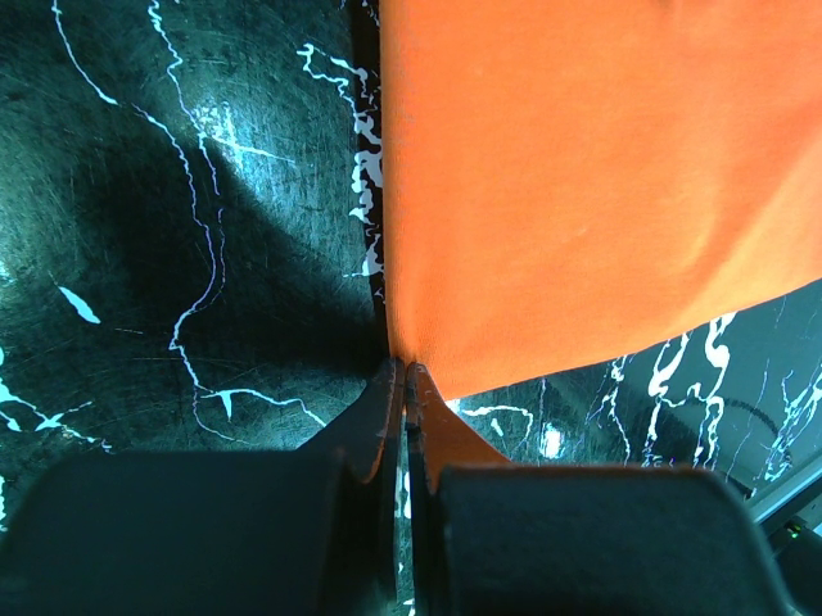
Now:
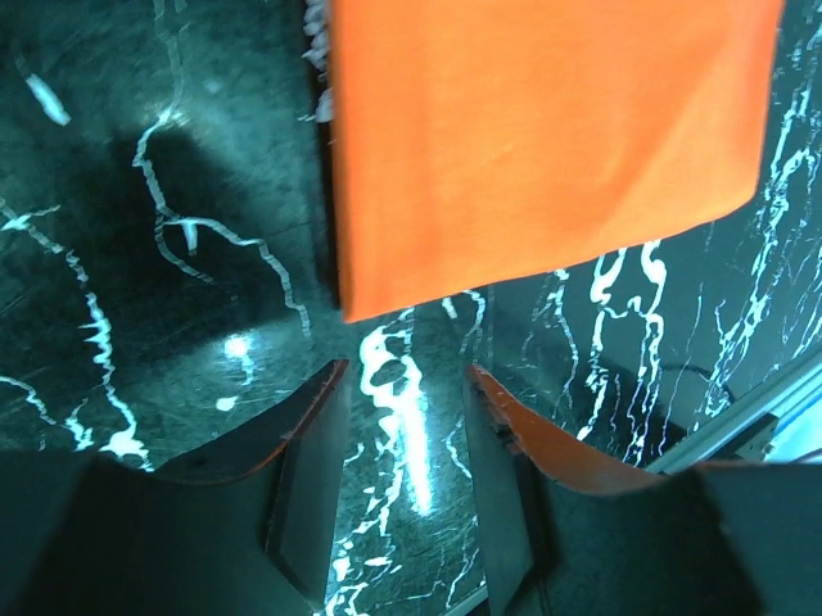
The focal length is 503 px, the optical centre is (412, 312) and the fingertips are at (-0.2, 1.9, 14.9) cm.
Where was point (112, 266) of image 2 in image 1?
[149, 445]
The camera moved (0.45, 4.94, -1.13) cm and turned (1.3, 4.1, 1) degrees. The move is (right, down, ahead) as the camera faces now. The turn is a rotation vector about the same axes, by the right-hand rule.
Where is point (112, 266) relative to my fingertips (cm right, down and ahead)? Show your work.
Same point in image 1: (149, 445)
Lens distortion: small
With the camera's turn undone = (149, 445) rotated by (-1.3, -4.1, -1) degrees = (102, 468)
Disparity in y = 468 - 266 = 202 px
Pixels from centre = 468 - 312 = 156 px
Depth = (focal length * move down - pixels from centre * move ahead) / disparity = (503 * 4.94 - 156 * (-1.13)) / 202 = (2484.82 - (-176.28)) / 202 = 2661.1 / 202 = 13.2 cm
Right of the camera = (x - centre x) * depth / focal length = (112 - 412) * 13.2 / 503 = -7.9 cm
Down from the camera = (y - centre y) * depth / focal length = (266 - 312) * 13.2 / 503 = -1.2 cm
Offset = (right, down, depth) - fingertips = (-7.9, -1.2, 13.2) - (-0.2, 1.9, 14.9) = (-7.7, -3.1, -1.7) cm
Between the fingers? no
